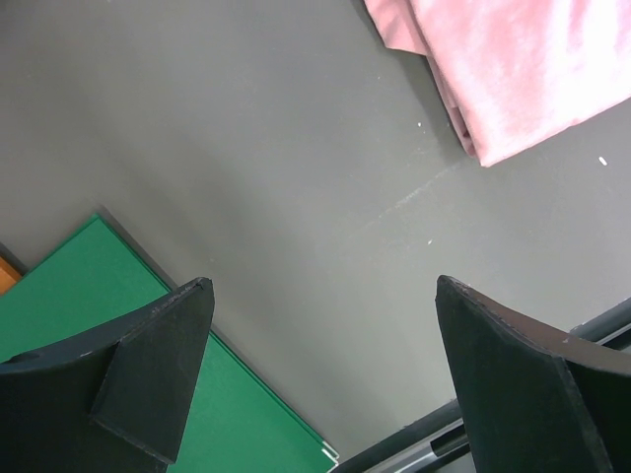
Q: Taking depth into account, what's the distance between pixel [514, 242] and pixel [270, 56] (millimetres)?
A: about 239 millimetres
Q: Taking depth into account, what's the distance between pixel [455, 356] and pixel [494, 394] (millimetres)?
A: about 30 millimetres
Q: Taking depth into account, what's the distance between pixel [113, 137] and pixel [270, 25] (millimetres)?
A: about 148 millimetres
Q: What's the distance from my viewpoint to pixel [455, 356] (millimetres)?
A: about 127 millimetres
